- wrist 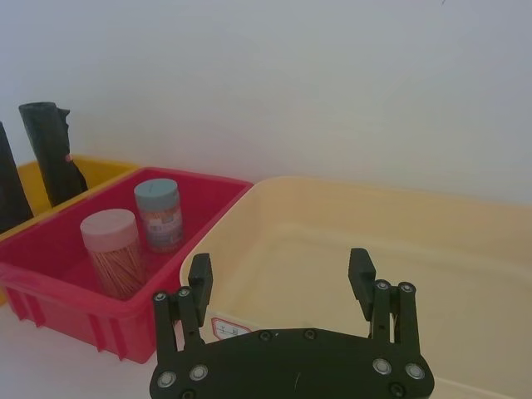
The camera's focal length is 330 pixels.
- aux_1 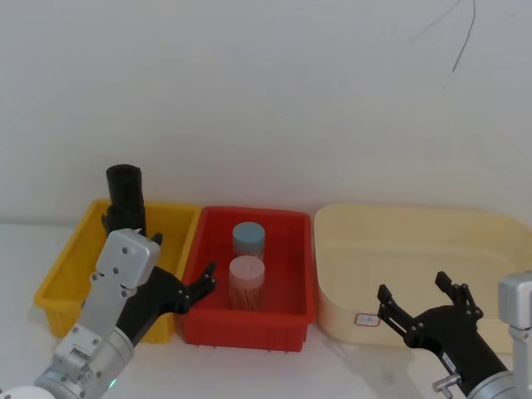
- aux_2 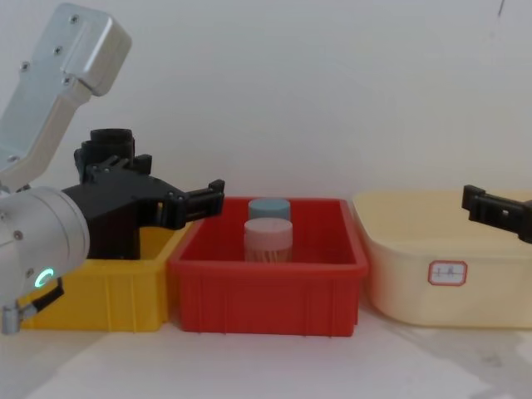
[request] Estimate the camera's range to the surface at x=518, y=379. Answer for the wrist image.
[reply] 0.250 m
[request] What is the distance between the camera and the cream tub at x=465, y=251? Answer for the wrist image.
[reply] 0.357 m
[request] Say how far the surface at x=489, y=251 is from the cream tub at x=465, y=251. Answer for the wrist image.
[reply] 0.022 m
